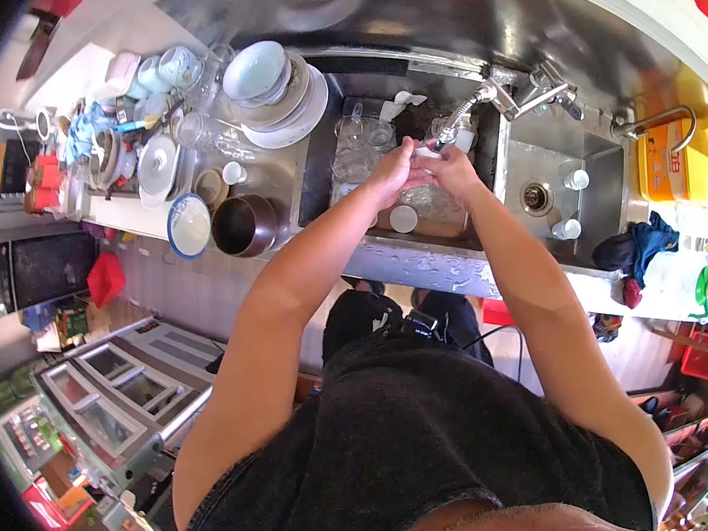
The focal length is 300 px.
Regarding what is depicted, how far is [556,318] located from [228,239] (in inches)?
22.93

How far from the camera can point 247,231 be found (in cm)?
54.7

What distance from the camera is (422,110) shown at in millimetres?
693

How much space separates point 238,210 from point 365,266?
11.19 inches

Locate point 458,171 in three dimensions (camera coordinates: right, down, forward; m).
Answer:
(0.169, -0.155, 0.447)

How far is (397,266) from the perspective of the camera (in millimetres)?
608

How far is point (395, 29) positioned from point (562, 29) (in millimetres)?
460

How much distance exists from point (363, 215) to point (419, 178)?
0.627 ft

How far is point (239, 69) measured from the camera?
0.42 m

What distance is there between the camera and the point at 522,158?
70.9 centimetres

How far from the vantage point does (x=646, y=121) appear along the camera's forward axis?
392mm

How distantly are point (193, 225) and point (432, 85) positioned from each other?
27.45 inches

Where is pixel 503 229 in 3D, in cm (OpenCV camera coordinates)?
(20.9, -5.0, 37.6)

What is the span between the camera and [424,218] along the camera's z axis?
2.570ft

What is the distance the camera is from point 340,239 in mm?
392

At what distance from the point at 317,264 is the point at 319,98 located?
1.325 feet

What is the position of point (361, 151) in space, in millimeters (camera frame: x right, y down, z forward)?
(13, -311, 768)

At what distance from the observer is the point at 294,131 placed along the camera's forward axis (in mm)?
581
